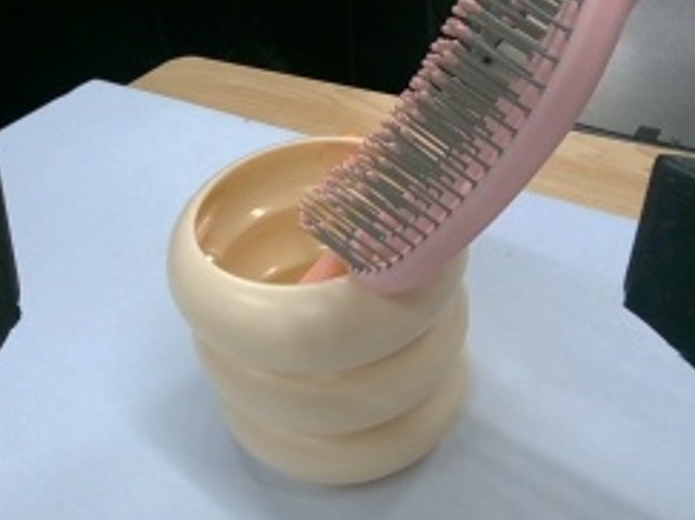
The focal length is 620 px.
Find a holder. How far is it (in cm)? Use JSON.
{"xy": [321, 315], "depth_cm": 17.7}
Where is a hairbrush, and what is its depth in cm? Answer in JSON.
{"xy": [507, 64], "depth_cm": 11.7}
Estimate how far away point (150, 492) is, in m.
0.243
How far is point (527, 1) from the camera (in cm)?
11.4
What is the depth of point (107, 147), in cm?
47.6
